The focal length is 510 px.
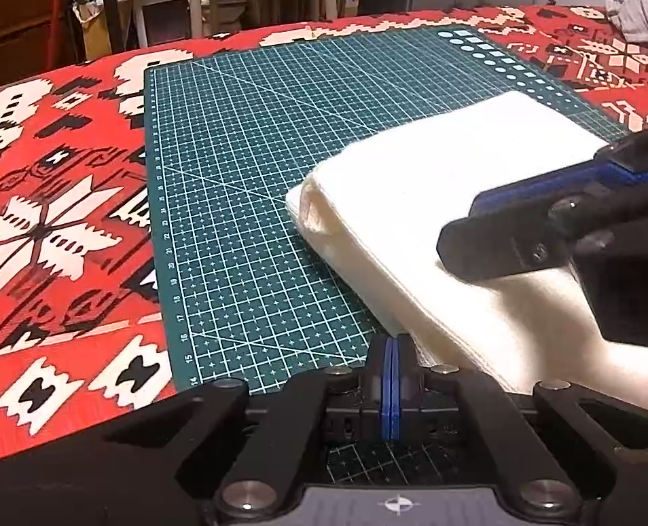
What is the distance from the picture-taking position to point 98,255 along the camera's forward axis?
22.5 centimetres

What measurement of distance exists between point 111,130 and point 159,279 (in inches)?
6.16

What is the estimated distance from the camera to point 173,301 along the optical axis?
201mm

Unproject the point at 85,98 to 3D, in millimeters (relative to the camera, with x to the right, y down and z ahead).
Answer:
(-193, -124, 353)

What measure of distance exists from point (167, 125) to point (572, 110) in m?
0.273

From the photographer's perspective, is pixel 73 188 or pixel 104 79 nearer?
pixel 73 188

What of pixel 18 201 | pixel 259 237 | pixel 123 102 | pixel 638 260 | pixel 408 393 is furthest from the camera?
pixel 123 102

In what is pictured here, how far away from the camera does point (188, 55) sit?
1.318 ft

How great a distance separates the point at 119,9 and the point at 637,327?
5.523ft

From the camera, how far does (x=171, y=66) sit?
378mm

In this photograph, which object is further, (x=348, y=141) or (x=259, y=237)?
(x=348, y=141)

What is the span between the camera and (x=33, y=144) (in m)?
0.305

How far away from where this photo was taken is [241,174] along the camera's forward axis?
26.4 centimetres

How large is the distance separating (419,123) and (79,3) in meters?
1.581

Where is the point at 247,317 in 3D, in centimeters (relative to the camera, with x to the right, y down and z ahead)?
(-3.0, 2.1, 19.5)

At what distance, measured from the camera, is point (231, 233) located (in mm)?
230

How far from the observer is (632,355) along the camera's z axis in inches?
4.70

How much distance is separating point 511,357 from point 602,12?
58.7 cm

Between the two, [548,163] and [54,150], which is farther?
[54,150]

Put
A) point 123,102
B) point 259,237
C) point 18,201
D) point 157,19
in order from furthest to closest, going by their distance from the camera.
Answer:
point 157,19 → point 123,102 → point 18,201 → point 259,237

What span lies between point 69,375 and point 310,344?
0.316 ft

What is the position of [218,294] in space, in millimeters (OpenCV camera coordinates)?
(-43, 13, 203)

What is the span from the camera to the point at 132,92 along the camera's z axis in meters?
0.352
